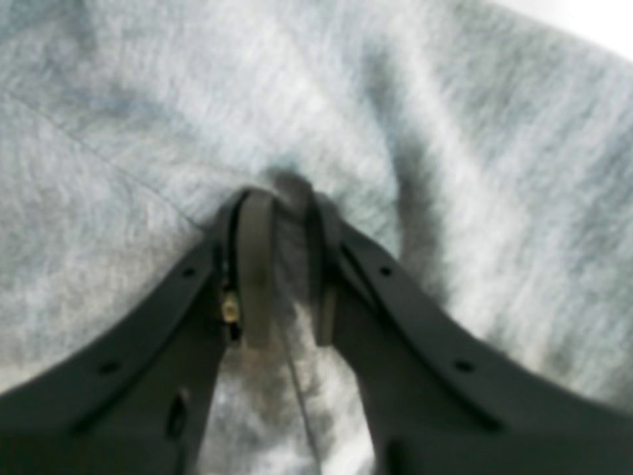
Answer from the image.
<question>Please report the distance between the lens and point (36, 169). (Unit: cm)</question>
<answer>About 10.8 cm from the camera.</answer>
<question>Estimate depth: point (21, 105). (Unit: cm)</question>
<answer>Somewhere near 10.8 cm.</answer>
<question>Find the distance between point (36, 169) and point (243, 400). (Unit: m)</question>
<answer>That's roughly 0.097 m.</answer>
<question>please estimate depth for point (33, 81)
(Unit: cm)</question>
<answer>Looks like 10.9 cm.</answer>
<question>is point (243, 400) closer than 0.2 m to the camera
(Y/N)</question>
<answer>Y.</answer>
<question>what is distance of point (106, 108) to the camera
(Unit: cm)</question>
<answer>Roughly 11.2 cm from the viewpoint.</answer>
